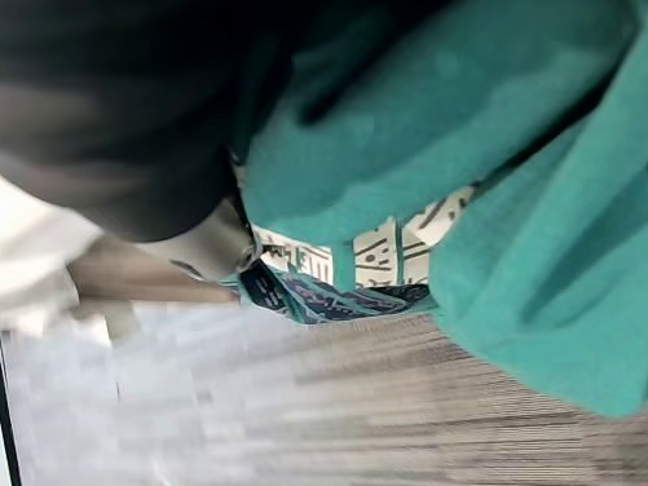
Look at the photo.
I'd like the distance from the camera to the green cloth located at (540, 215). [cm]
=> Estimated at 5.9 cm.
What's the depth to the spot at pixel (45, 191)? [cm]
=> I'd say 6.7 cm.
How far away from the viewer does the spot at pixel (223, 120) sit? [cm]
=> The camera is 7.7 cm from the spot at pixel (223, 120).
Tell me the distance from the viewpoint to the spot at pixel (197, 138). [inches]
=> Estimated at 2.6 in.
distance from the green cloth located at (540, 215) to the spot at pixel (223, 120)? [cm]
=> roughly 5.9 cm
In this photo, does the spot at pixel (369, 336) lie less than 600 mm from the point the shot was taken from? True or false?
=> false
